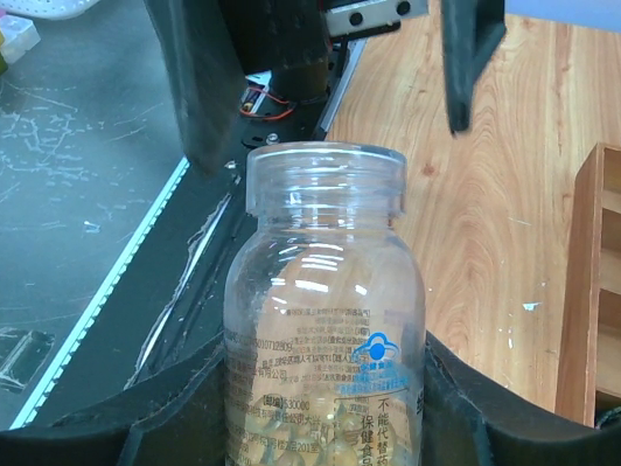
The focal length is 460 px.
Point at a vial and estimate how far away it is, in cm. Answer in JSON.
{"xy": [323, 291], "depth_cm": 9.1}
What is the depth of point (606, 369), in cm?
35.5
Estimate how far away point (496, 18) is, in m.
0.174
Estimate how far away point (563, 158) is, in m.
0.488
